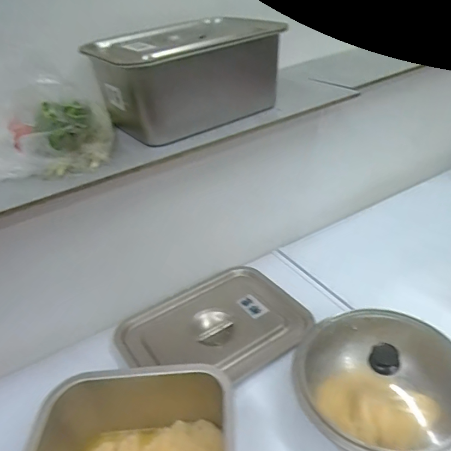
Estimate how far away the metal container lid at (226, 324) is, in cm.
82.8
